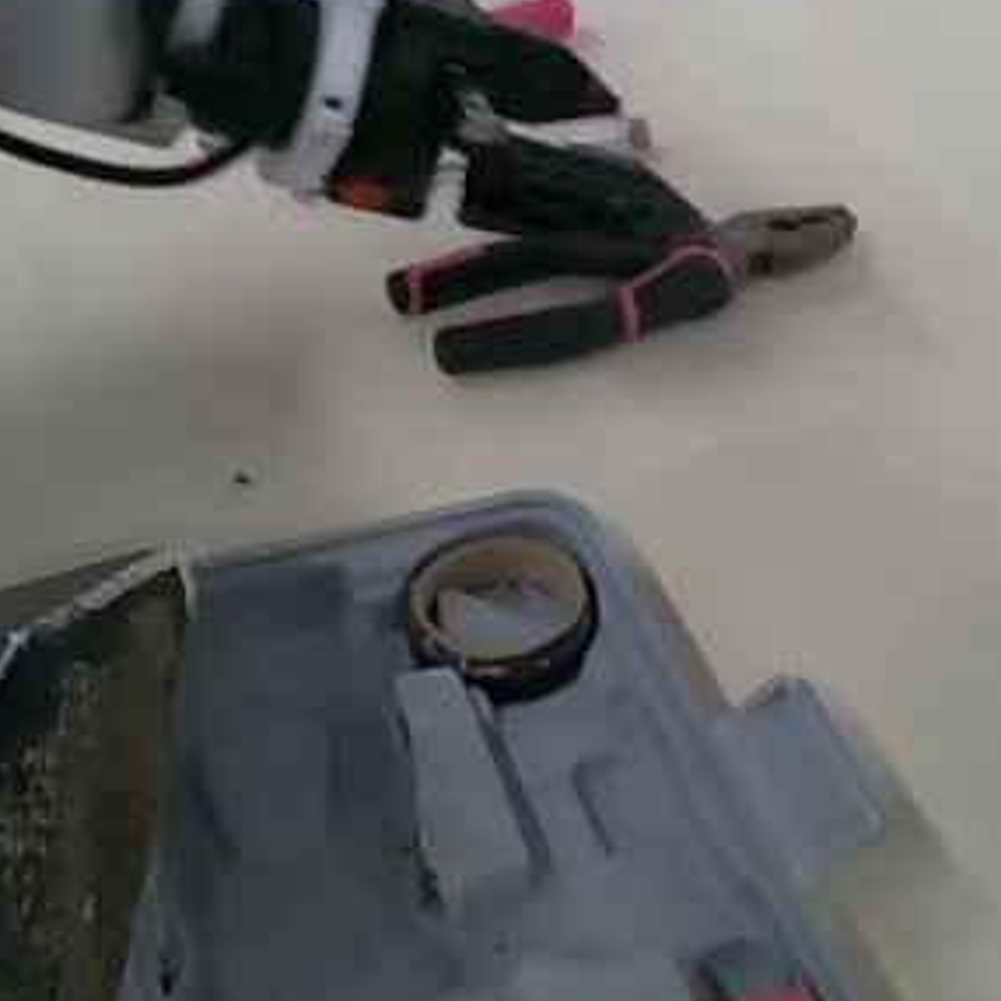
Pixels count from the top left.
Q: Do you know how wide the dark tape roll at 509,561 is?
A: 1.8 in
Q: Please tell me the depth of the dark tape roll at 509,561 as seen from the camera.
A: 12.9 in
